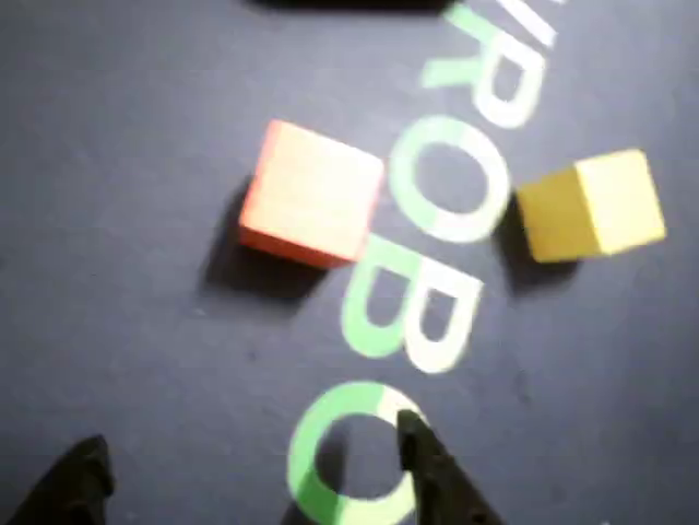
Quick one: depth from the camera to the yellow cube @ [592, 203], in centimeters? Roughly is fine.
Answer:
Approximately 12 cm
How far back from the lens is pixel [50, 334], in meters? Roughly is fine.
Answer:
Approximately 0.10 m
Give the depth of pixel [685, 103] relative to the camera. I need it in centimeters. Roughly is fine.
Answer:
Approximately 18 cm
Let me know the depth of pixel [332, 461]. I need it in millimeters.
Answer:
Approximately 119 mm
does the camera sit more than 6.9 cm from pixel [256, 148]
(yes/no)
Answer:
Yes
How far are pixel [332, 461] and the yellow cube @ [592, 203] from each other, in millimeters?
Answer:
Approximately 115 mm
